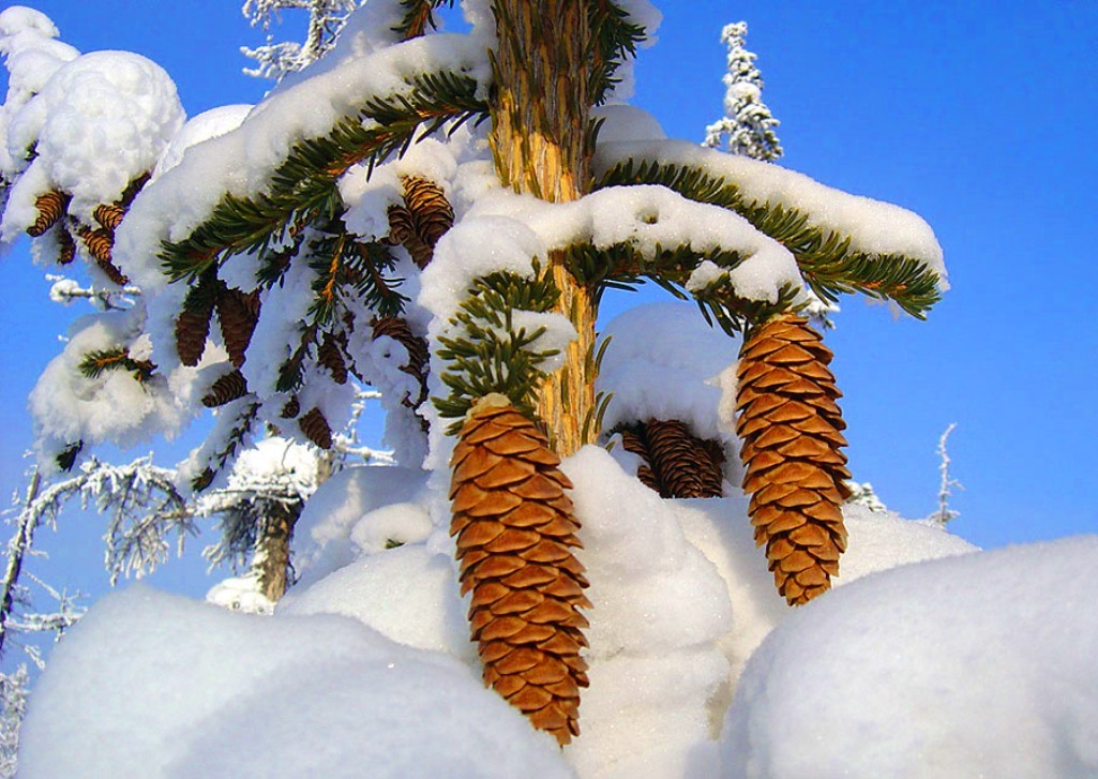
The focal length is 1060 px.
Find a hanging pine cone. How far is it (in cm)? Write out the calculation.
Location: (520, 566)
Edge pixels: (490, 398), (562, 744)
Span in the image = sqrt((562 - 490)^2 + (744 - 398)^2) = 353 px
True span: about 8.2 cm
Depth = focal length * true span / span in the image = 1060 * 8.2 / 353 = 24.6 cm
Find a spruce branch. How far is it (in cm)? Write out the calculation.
Location: (799, 239)
Edge pixels: (621, 163), (934, 301)
Span in the image = sqrt((934 - 621)^2 + (301 - 163)^2) = 342 px
True span: about 11.2 cm
Depth = focal length * true span / span in the image = 1060 * 11.2 / 342 = 34.7 cm
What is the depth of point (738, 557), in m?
0.308
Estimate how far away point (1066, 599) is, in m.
0.178
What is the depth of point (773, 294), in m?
0.299
